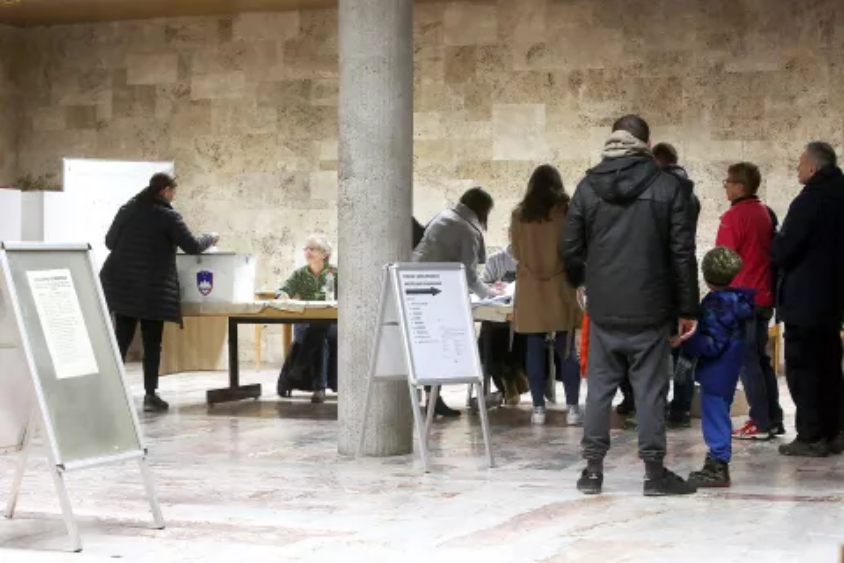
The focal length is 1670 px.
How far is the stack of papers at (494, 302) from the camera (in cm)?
1068.0
